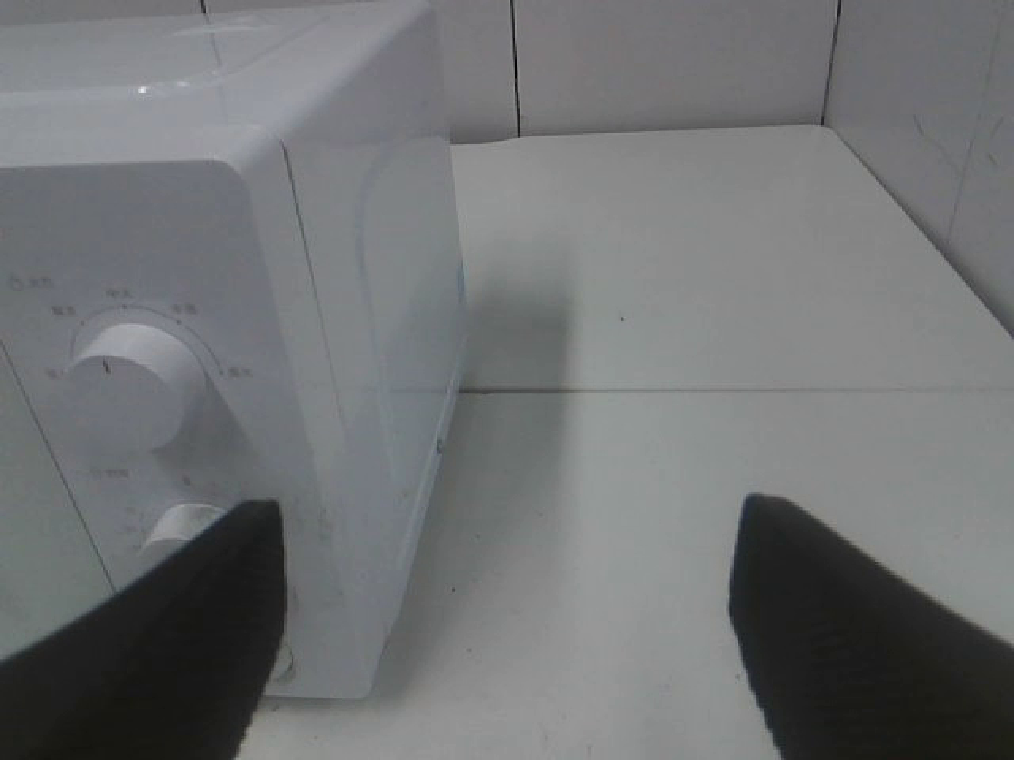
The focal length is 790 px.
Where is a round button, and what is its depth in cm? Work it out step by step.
Position in the image: (135, 387)
Edge pixels: (87, 345), (177, 434)
Apparent size = √((177 - 87)² + (434 - 345)²) = 127 px
True size ≈ 3.6 cm
Distance = focal length · true size / apparent size = 790 · 3.6 / 127 = 22.4 cm
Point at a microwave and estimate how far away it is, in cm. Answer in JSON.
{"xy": [233, 277], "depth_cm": 23.2}
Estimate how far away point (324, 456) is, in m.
0.275
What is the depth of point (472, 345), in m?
0.606
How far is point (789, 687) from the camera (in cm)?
10.2
